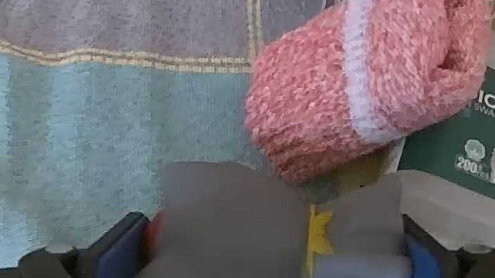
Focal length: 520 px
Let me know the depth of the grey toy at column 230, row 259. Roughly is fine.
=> It's about 12 cm away.
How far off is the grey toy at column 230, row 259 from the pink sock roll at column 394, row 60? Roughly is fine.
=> The distance is about 7 cm.
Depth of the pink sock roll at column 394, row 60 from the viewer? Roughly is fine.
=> 14 cm, roughly.
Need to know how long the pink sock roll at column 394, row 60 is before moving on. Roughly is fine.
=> It measures roughly 9 cm.
